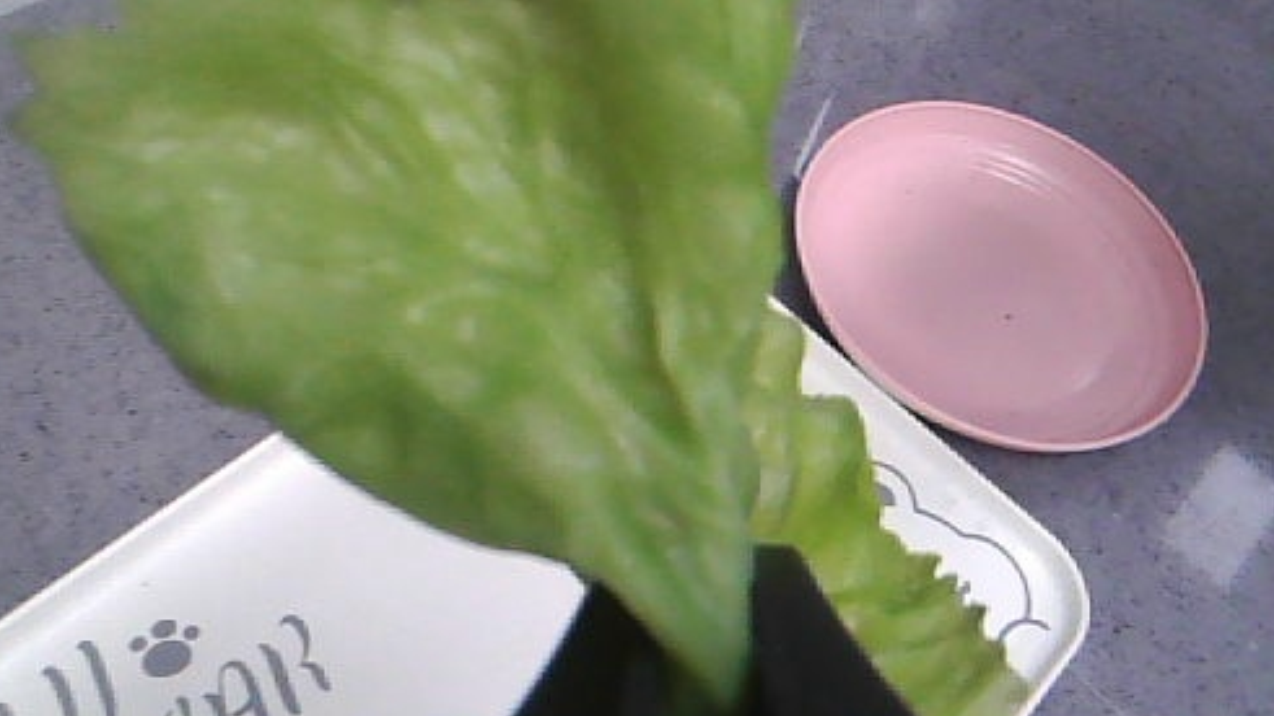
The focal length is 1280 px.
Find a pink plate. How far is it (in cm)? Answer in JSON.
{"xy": [992, 268], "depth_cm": 61.1}
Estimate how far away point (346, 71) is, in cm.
10.2
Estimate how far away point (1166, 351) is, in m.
0.591
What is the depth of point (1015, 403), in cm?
56.7
